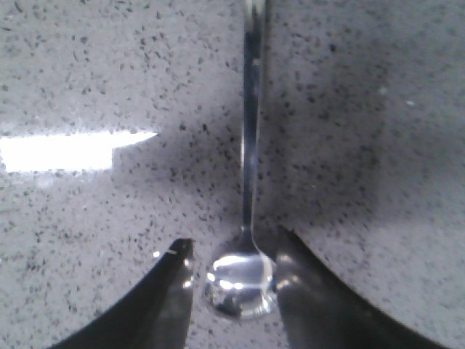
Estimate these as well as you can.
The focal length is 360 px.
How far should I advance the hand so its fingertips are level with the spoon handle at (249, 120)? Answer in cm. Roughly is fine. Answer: 4 centimetres
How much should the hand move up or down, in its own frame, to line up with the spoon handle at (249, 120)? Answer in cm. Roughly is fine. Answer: up 4 centimetres
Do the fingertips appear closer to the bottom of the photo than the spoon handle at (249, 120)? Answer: yes
